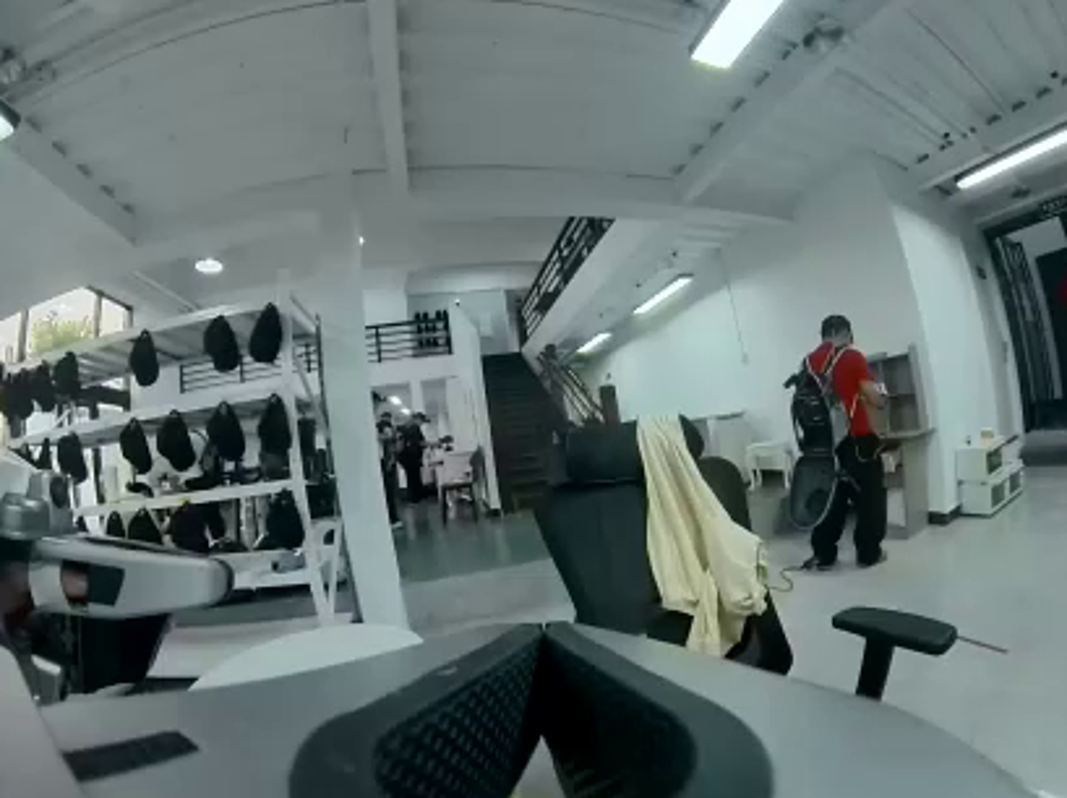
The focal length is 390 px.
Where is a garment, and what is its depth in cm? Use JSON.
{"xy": [705, 533], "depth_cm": 82.5}
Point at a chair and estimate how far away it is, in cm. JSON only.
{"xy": [593, 528], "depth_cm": 88.0}
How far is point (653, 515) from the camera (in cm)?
88.1
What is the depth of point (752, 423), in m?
3.894
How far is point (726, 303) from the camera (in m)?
4.007
